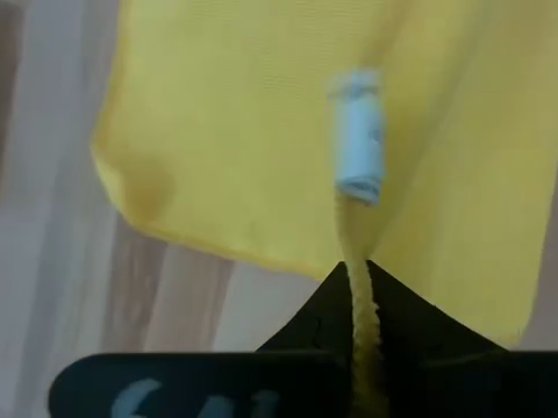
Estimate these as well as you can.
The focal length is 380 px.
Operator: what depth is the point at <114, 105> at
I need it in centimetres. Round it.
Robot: 23
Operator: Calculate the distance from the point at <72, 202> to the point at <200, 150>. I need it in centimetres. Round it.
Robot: 10
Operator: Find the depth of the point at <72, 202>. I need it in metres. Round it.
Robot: 0.25
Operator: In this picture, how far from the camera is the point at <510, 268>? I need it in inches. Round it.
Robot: 6
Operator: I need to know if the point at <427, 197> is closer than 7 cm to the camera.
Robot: No.
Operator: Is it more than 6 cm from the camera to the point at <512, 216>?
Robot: Yes.
